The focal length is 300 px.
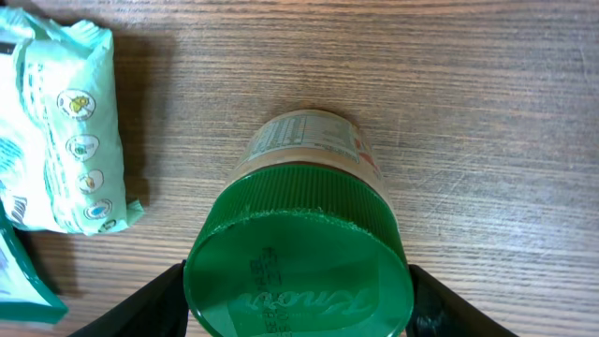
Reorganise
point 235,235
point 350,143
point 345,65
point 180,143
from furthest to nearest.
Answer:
point 180,143, point 345,65, point 350,143, point 235,235

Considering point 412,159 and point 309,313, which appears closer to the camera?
point 309,313

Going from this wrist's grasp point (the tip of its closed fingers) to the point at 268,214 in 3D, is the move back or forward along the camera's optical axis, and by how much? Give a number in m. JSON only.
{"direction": "back", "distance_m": 0.025}

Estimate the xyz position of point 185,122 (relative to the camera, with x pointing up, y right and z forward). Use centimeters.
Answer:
(2.3, -5.6, 15.4)

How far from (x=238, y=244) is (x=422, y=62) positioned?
0.363 ft

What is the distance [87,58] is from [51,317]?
0.206 metres

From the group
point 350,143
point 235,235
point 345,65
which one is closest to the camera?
point 235,235

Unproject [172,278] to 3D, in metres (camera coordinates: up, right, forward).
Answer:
(-0.030, -0.033, 0.081)

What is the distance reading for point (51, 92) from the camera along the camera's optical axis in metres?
0.113

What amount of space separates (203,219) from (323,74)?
4.31 inches

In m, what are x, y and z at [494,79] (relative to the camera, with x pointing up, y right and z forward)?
(0.039, 0.087, 0.132)

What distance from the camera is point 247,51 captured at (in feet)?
0.446

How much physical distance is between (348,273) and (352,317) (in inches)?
0.70

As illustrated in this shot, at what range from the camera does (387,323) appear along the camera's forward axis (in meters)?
0.087

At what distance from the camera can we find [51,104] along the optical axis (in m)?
0.115

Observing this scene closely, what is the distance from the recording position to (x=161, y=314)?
0.244ft

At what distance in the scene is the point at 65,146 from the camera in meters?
0.124

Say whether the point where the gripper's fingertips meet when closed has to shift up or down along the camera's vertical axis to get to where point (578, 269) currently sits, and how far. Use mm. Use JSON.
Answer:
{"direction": "down", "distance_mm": 24}

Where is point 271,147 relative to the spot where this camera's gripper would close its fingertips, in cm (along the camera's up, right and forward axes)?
(4.2, -0.8, 0.7)

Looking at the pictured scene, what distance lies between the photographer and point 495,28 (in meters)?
0.124

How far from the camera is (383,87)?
0.453ft

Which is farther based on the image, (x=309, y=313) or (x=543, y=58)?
(x=543, y=58)

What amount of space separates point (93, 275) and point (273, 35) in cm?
20.8

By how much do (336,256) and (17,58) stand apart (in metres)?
0.132

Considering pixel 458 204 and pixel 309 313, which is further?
pixel 458 204

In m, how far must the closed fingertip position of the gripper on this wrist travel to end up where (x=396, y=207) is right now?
0.091

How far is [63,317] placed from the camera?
0.219 meters
